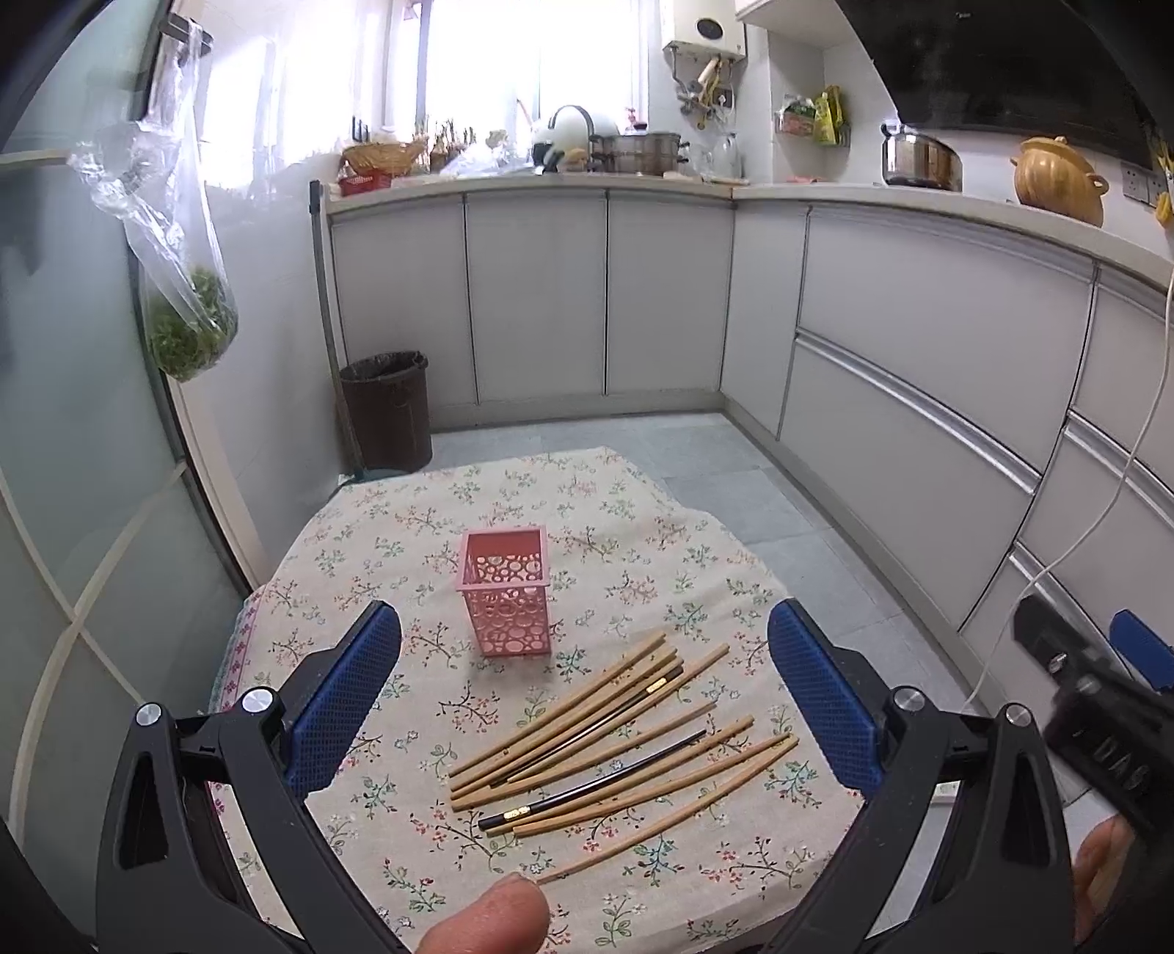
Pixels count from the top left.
Q1. From this vantage point, how far off is the pink perforated holder? Answer in a sentence.
A1. Measured from the camera, the pink perforated holder is 0.363 m away.

Q2. Pick the nearer of the floral cloth and the dark bin. Answer in a sentence.
A2. Looking at the floral cloth and the dark bin, what sits nearer the lens is the floral cloth.

Q3. Not the length, the width: how wide is the pink perforated holder? Answer in a sentence.
A3. The pink perforated holder measures 0.072 m across.

